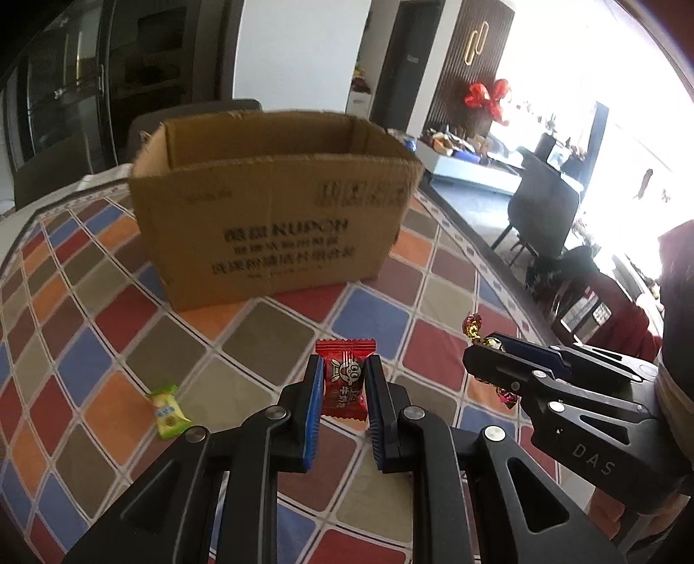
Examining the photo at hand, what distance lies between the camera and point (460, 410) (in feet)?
0.727

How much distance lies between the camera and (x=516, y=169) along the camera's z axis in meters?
2.515

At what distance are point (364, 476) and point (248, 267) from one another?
0.198m

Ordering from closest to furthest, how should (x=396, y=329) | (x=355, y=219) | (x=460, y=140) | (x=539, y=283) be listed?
(x=355, y=219) < (x=396, y=329) < (x=539, y=283) < (x=460, y=140)

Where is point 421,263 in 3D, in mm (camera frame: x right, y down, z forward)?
(105, -44, 349)

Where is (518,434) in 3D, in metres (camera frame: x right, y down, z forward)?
(0.179, 0.143, 0.204)

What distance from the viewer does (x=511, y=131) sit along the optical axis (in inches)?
87.28

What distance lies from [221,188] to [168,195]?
0.124ft

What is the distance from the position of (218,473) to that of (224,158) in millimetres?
303

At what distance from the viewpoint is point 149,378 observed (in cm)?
18.2

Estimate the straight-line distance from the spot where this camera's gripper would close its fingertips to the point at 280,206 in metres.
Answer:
0.122

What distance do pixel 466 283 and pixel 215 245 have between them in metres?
0.310

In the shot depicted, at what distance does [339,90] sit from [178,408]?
1481 millimetres

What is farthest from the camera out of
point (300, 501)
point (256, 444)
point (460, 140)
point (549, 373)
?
point (460, 140)

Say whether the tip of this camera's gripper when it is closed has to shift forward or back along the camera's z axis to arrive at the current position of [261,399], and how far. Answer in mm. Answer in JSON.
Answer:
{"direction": "forward", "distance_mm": 68}

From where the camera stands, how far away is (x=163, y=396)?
0.539ft

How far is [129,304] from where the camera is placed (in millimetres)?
221

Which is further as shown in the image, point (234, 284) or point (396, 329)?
point (396, 329)

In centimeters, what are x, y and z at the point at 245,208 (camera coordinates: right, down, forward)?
(-7.0, -6.1, 17.3)

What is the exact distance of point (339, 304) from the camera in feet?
0.909

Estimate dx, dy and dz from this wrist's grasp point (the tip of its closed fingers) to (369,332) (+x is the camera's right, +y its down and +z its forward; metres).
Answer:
(0.026, 0.002, 0.132)

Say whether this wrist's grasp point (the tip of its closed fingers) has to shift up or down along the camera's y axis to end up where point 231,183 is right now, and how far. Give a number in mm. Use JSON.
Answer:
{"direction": "up", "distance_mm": 108}

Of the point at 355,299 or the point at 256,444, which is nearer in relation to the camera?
the point at 256,444

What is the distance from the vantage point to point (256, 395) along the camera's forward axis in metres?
0.200

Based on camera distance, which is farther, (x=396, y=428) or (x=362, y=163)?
(x=362, y=163)

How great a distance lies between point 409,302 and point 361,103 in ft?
11.661

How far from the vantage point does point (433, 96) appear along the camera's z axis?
1857 millimetres
